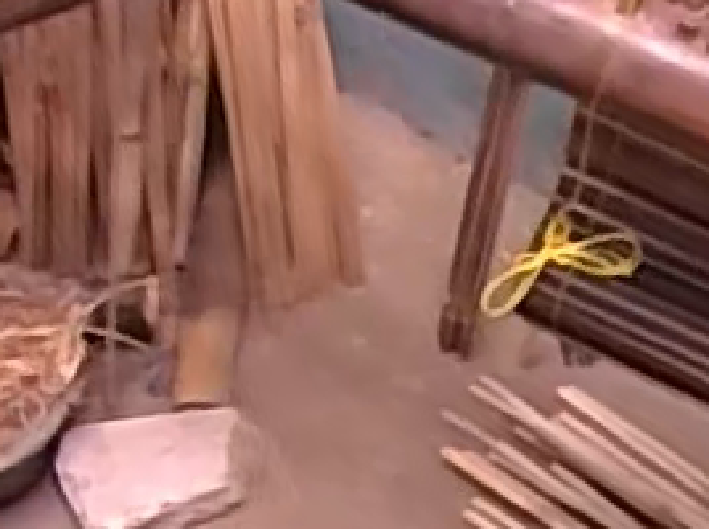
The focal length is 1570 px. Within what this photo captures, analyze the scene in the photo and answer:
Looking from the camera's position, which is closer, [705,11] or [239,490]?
[705,11]

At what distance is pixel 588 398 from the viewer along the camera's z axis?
174.0 cm

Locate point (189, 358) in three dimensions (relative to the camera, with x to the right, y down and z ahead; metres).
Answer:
(-0.189, 0.107, 1.783)

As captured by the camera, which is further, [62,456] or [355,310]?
[355,310]

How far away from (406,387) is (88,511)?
39.3cm

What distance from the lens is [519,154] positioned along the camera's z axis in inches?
68.01

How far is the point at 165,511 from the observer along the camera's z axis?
5.274ft

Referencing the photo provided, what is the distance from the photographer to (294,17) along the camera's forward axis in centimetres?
160.1

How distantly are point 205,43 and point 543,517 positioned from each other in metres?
0.605

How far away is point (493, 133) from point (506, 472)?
36.6cm

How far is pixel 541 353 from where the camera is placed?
5.775ft

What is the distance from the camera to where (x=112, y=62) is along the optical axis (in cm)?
149.8

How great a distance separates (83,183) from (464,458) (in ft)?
1.629

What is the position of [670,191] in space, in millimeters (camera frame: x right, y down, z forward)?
(211, -48, 1050)

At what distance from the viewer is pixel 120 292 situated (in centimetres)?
165.9

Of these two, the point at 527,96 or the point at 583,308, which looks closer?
the point at 583,308

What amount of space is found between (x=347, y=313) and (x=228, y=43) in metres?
0.341

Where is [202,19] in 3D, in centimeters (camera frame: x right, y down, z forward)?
(-15.5, -24.8, 161.7)

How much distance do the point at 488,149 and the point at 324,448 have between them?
37.3cm

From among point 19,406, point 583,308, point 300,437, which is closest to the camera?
point 583,308

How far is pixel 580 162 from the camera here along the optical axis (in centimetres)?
105.9

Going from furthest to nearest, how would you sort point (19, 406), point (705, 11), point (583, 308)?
point (19, 406) > point (583, 308) > point (705, 11)

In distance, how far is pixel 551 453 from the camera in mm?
1671
